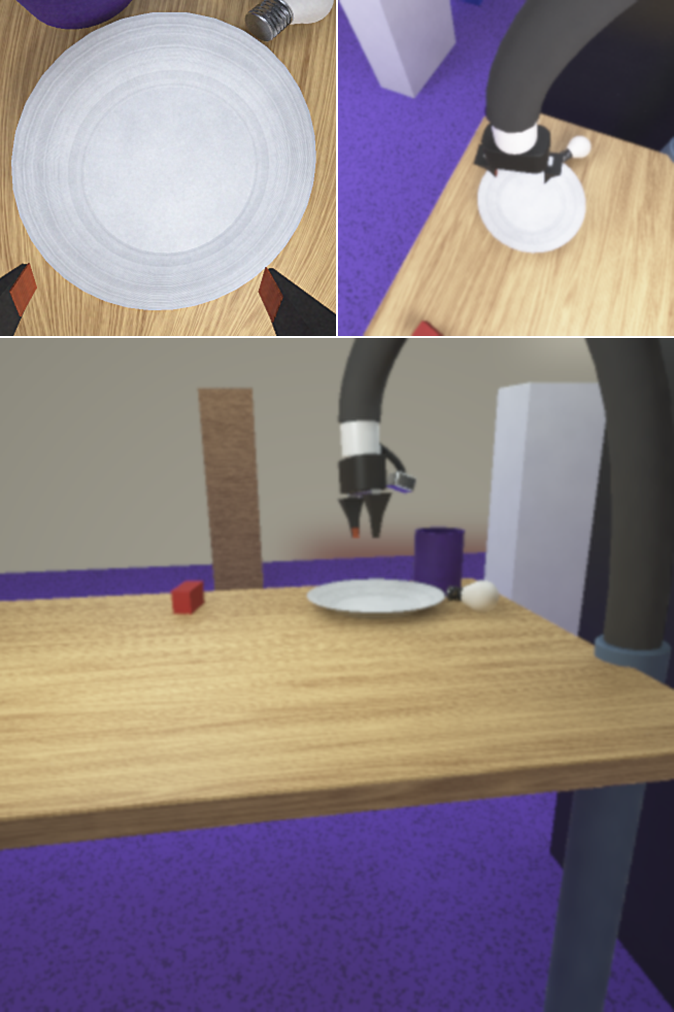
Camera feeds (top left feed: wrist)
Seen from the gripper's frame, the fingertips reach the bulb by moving 94 millimeters to the right, 139 millimeters up and 88 millimeters forward.
